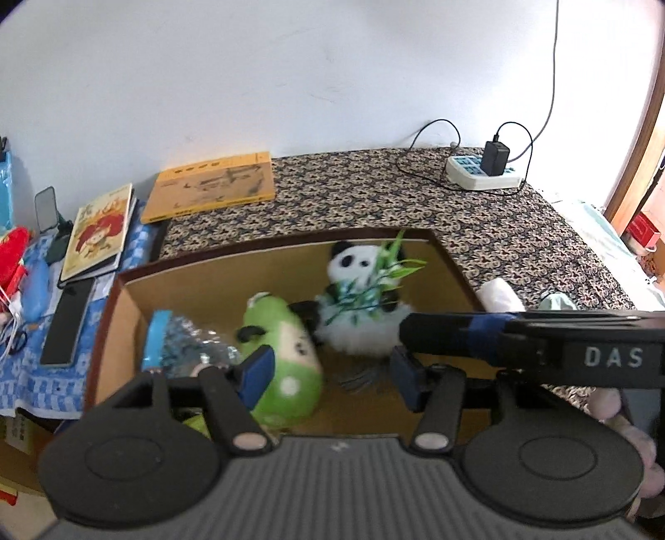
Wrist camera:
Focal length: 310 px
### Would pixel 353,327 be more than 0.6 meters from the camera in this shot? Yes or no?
No

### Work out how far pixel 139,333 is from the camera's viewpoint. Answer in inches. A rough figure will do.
Depth: 11 inches.

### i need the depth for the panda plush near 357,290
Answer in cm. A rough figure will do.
Close to 28 centimeters.

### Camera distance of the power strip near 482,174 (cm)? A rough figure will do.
Somewhere near 56 centimeters.

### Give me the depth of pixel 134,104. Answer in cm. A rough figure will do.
I'd say 45 centimeters.

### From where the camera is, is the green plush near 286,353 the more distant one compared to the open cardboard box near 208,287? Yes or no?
No

